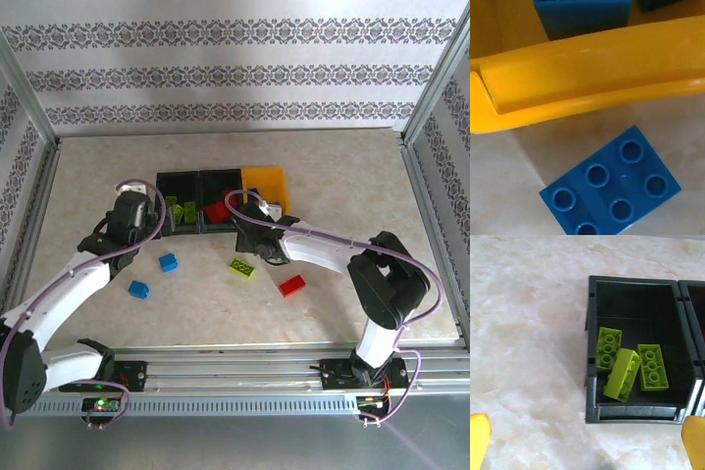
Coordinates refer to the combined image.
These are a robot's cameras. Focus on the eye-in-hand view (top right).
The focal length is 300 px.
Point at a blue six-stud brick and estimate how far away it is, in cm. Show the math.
Location: (610, 190)
Edge pixels: (561, 225), (658, 156)
Span in pixels = sqrt((658 - 561)^2 + (225 - 156)^2) = 119 px
True span ≈ 4.7 cm
Distance from the camera = focal length * true span / span in pixels = 300 * 4.7 / 119 = 11.8 cm
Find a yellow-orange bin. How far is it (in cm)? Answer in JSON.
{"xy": [608, 62], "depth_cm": 9.8}
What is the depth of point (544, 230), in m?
0.139
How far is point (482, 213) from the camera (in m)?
0.141
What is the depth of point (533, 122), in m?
0.111
